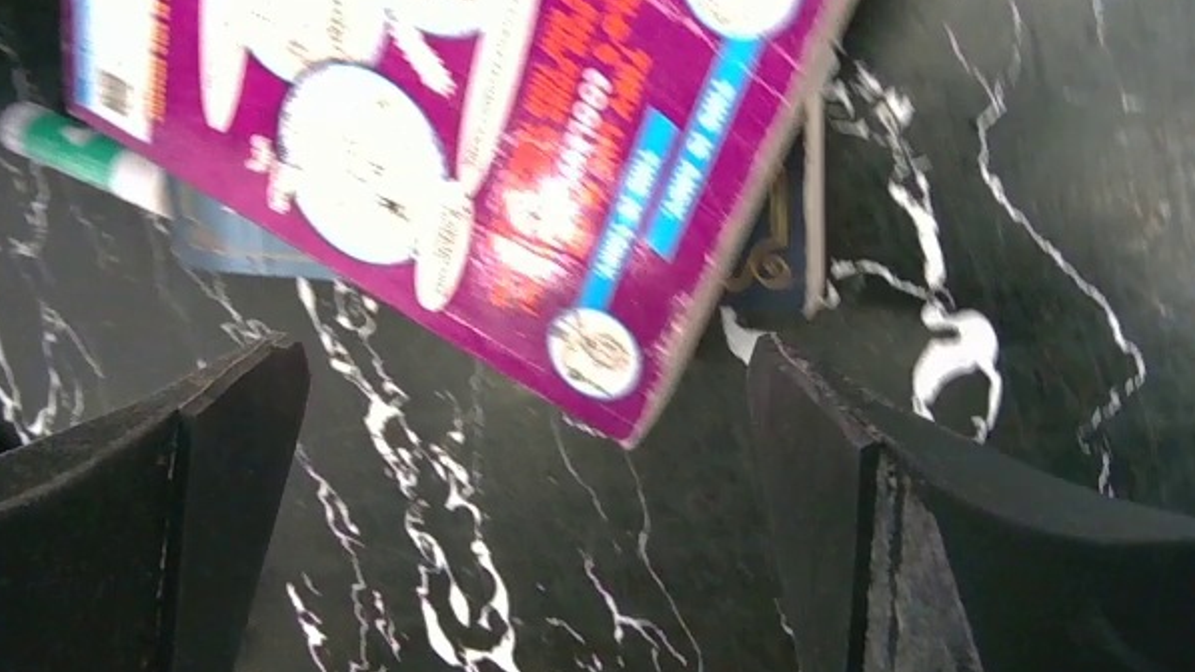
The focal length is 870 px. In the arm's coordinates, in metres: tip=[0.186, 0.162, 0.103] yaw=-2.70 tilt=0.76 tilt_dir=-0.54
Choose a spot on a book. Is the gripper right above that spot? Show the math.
Book: pixel (487, 7)
Spot straight below the gripper: (637, 280)
Offset right in the image ≈ -0.033 m
Offset up in the image ≈ 0.059 m
Image right, in the arm's axes = (cos(yaw), sin(yaw)) = (cos(-2.70), sin(-2.70)) = (-0.904, -0.427)
Image up, in the arm's axes = (-sin(yaw), cos(yaw)) = (0.427, -0.904)
Move = offset right * image right + offset up * image up = -0.033 * (-0.904, -0.427) + 0.059 * (0.427, -0.904) = (0.055, -0.039) m
Target = tip + move = (0.186, 0.162) + (0.055, -0.039) = (0.241, 0.123) m
Distance to move = sqrt(0.055^2 + (-0.039)^2) = 0.067 m
Lined up (within 0.02 m)? 0.067 >= 0.02, so no
